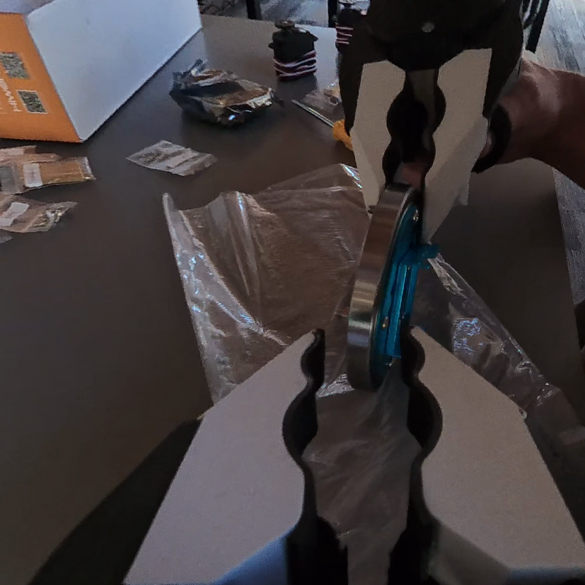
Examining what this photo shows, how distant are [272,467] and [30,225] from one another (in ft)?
1.068

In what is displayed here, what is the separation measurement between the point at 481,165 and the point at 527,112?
0.149ft

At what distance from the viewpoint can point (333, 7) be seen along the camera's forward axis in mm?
2459

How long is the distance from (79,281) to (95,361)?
70mm

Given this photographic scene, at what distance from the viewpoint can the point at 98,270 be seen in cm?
31.0

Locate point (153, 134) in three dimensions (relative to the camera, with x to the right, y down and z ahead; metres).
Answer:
(-0.114, -0.131, 0.448)

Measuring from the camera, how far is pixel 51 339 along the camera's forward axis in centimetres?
26.7

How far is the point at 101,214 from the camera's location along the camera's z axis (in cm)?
35.7

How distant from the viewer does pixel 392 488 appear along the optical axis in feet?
0.586

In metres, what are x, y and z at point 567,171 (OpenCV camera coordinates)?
(0.211, -0.090, 0.322)

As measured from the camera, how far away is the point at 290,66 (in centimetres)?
51.9

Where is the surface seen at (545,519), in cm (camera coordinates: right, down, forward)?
(4.2, 3.7, 6.0)

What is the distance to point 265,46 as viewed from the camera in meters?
0.614

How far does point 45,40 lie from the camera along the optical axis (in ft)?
1.307

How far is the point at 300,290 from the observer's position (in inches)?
11.06
